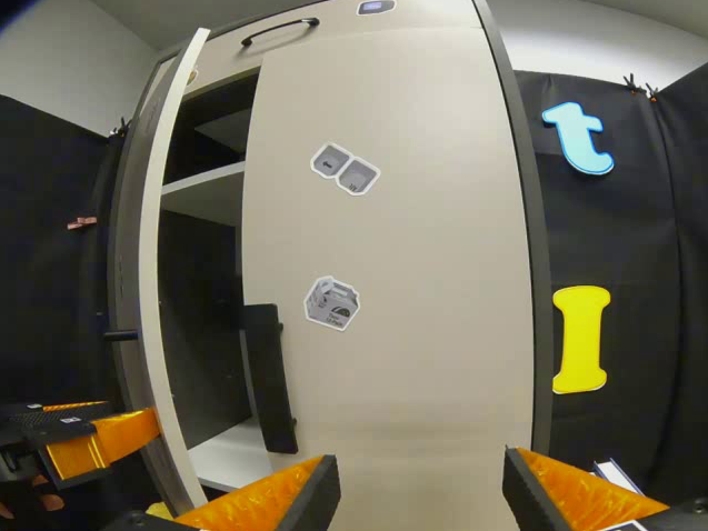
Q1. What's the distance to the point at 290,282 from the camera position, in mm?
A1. 306

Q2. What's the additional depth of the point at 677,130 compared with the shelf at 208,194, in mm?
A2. 155

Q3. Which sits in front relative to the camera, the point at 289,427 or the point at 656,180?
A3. point at 289,427

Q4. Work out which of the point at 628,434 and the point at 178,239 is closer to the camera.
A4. point at 178,239

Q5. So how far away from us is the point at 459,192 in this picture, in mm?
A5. 280

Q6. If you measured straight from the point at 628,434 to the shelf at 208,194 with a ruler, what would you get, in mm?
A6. 1152

